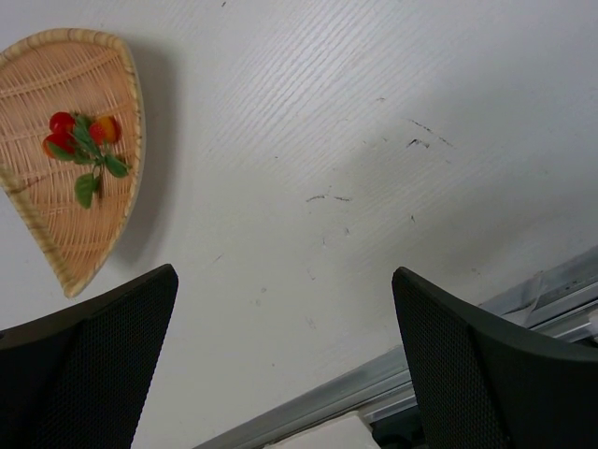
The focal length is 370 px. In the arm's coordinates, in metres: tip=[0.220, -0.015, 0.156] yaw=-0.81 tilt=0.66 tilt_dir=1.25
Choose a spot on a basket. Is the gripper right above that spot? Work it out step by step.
Basket: pixel (76, 70)
Spot straight below the gripper: (357, 197)
Gap right in the picture ≈ -0.246 m
Gap up in the picture ≈ 0.094 m
Picture right, in the arm's axes = (cos(yaw), sin(yaw)) = (cos(-0.81), sin(-0.81)) = (0.689, -0.724)
Picture up, in the arm's axes = (-sin(yaw), cos(yaw)) = (0.724, 0.689)
Move = gap right × picture right + gap up × picture up = -0.246 × (0.689, -0.724) + 0.094 × (0.724, 0.689) = (-0.101, 0.243) m
Goal = tip + move = (0.220, -0.015) + (-0.101, 0.243) = (0.119, 0.228) m
Distance to move = √((-0.101)² + 0.243²) = 0.263 m
Lined up (within 0.02 m)? 0.263 ≥ 0.02, so no
